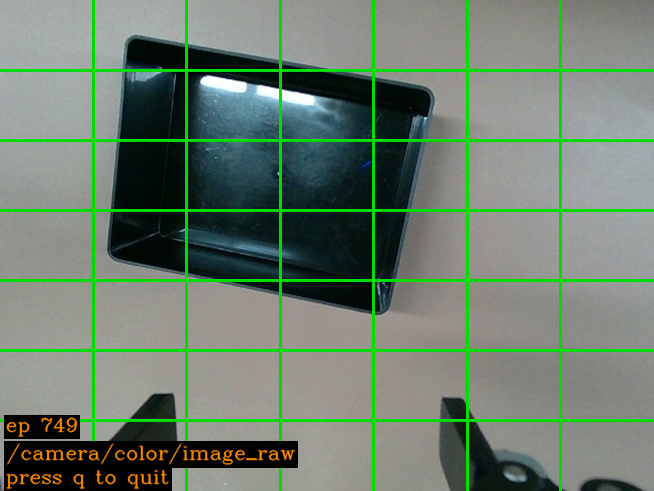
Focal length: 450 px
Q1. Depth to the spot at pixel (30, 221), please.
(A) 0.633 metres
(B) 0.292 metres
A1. (A)

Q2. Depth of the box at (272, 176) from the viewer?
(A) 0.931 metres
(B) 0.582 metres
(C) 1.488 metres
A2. (B)

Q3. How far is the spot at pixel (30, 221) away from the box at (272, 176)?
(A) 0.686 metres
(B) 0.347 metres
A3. (B)

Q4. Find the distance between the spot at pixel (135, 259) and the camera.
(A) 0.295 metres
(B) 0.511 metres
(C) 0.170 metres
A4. (B)

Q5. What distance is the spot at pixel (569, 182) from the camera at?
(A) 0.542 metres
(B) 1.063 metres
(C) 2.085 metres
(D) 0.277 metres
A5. (A)

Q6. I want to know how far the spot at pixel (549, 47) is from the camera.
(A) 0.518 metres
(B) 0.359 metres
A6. (A)

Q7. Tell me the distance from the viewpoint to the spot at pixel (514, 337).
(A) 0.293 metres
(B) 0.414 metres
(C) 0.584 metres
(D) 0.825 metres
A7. (C)

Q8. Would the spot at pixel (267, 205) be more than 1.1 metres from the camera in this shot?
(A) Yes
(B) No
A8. (B)

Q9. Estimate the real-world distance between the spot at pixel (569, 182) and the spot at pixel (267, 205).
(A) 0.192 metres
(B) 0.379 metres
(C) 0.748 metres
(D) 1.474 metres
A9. (B)

